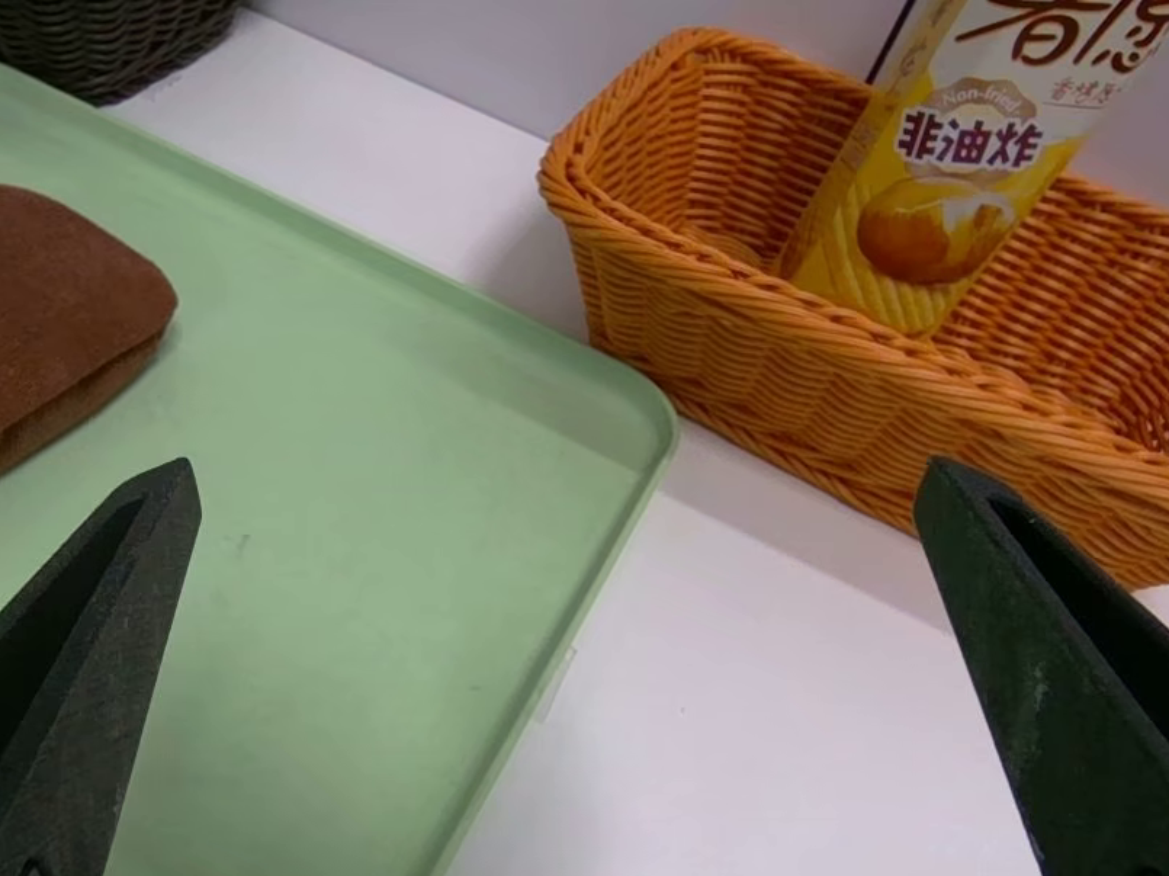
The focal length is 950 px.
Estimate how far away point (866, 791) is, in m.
0.29
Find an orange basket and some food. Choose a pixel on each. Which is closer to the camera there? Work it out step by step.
Orange basket: pixel (1133, 375), depth ≈ 41.4 cm
Food: pixel (1004, 77), depth ≈ 28.1 cm
Compare the depths: 28.1 < 41.4
Closer: food
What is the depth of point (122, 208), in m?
0.40
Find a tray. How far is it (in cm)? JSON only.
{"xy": [429, 448], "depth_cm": 34.7}
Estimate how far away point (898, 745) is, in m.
0.30
